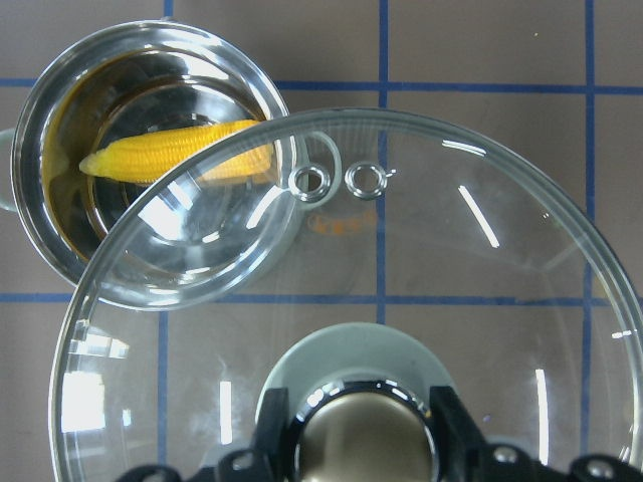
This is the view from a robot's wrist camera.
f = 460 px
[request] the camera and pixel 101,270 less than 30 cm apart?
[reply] Yes
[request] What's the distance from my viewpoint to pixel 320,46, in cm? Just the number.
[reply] 51.8
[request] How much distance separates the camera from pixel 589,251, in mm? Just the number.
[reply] 207
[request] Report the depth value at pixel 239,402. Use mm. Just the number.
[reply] 214
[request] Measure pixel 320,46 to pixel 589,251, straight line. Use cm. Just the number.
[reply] 40.0
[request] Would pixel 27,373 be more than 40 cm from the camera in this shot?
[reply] Yes
